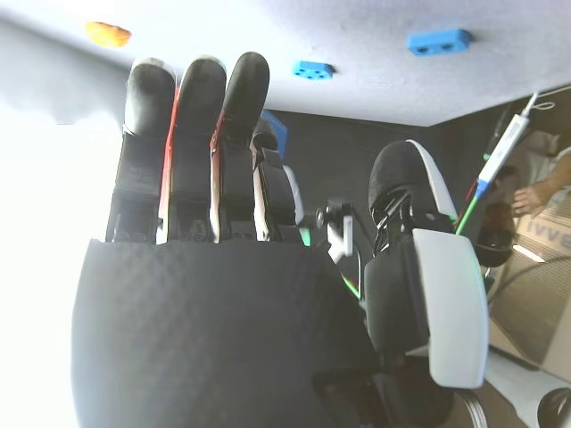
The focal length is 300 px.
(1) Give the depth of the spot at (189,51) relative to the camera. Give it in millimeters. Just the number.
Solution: 357
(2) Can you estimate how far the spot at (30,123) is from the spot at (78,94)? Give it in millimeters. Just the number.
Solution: 85
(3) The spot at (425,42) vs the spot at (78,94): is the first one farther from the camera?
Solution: No
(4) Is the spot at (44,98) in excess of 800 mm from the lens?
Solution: No
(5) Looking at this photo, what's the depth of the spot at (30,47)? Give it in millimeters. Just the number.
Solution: 341
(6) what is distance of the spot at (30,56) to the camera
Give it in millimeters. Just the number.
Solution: 342
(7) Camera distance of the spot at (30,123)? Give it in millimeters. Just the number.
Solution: 349
